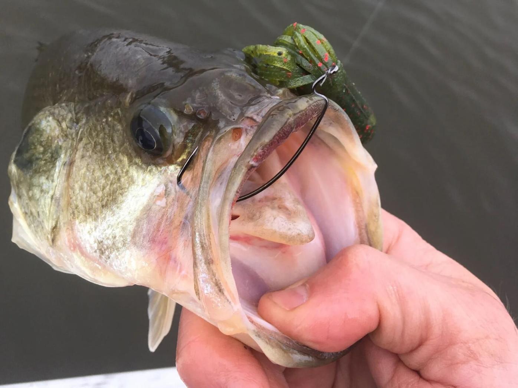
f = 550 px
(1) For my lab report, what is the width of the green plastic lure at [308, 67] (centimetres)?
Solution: Just about 2.0 centimetres.
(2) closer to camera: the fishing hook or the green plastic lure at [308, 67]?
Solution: The fishing hook is closer.
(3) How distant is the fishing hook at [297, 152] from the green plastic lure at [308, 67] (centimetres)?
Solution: The distance is about 4.0 centimetres.
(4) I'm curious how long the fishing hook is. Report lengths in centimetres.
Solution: Best guess, 5.8 centimetres.
